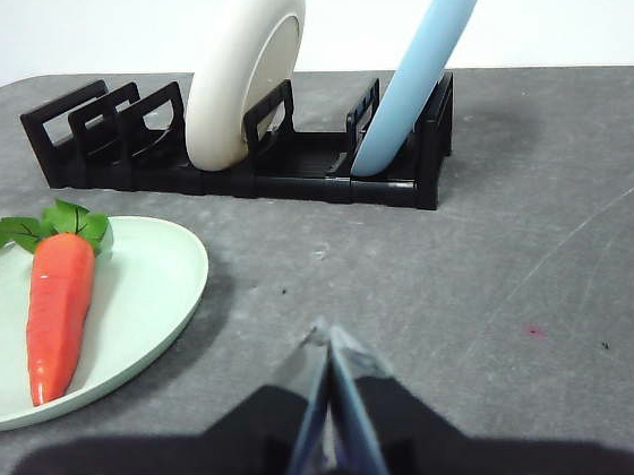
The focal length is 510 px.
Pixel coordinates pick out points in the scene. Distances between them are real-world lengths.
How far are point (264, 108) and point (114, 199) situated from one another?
17.2cm

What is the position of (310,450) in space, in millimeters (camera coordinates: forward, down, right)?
(101, 42, -1)

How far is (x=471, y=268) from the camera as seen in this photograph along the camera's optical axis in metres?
0.342

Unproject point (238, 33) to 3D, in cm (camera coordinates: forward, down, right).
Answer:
(37.5, -14.9, -5.7)

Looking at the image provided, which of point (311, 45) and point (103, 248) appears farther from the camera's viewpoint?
point (311, 45)

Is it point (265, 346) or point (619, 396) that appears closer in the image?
point (619, 396)

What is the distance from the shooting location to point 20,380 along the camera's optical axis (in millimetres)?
303

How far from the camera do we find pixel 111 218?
1.344ft

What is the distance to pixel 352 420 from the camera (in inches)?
3.65

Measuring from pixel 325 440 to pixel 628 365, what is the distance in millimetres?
161

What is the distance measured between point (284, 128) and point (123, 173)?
0.537ft

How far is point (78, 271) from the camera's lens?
1.132 ft

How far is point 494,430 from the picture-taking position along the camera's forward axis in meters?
0.240

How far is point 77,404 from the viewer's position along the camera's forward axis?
269 mm

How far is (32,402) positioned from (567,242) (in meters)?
0.348

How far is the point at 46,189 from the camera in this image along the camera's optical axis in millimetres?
534

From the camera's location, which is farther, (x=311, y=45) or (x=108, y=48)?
(x=108, y=48)

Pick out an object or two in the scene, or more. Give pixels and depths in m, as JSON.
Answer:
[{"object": "plate", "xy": [153, 281], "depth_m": 0.372}]
